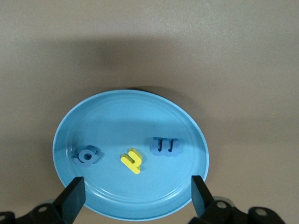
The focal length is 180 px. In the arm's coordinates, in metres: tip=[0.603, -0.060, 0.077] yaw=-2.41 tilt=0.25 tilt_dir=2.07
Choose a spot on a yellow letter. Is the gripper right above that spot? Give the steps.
Yellow letter: at (132, 161)
Where the gripper would land: (144, 137)
Gap right in the picture ≈ -0.018 m
Gap up in the picture ≈ -0.034 m
Picture right, in the arm's axes = (cos(yaw), sin(yaw)) = (cos(-2.41), sin(-2.41)) = (-0.744, -0.668)
Picture up, in the arm's axes = (-sin(yaw), cos(yaw)) = (0.668, -0.744)
Move = gap right × picture right + gap up × picture up = -0.018 × (-0.744, -0.668) + (-0.034) × (0.668, -0.744) = (-0.009, 0.037) m
New position = tip + move = (0.603, -0.060) + (-0.009, 0.037) = (0.594, -0.023) m
Length of the move = √((-0.009)² + 0.037²) = 0.038 m
Lined up (within 0.02 m)? 0.038 ≥ 0.02, so no
